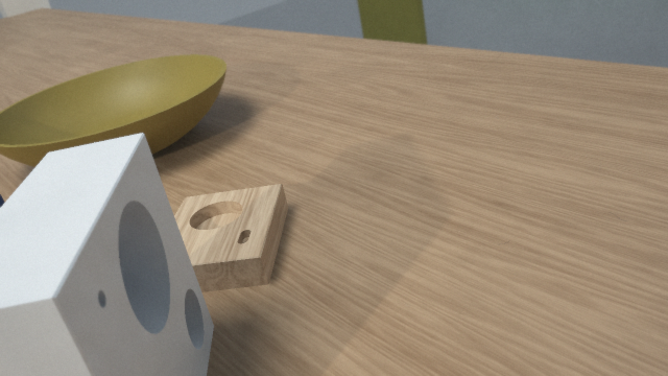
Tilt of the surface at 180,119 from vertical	36 deg
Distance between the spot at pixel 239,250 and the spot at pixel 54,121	28.0 centimeters
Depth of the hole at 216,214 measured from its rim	0.7 centimeters
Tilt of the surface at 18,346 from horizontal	90 deg
